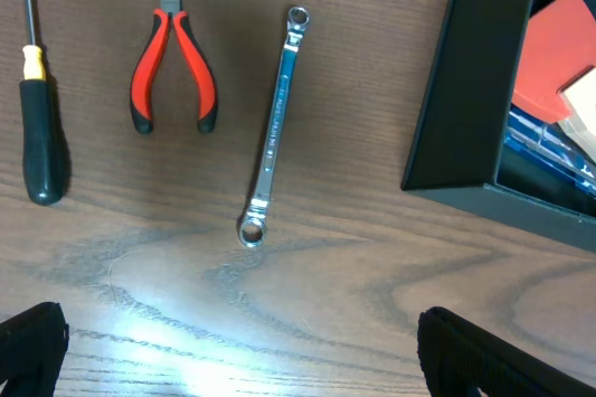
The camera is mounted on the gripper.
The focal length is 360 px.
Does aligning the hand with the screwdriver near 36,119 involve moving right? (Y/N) N
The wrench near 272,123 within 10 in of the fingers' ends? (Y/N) Y
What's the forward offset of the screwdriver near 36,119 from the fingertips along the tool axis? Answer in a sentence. Depth-wise, along the approach, the screwdriver near 36,119 lies in front of the fingers by 14.3 cm.
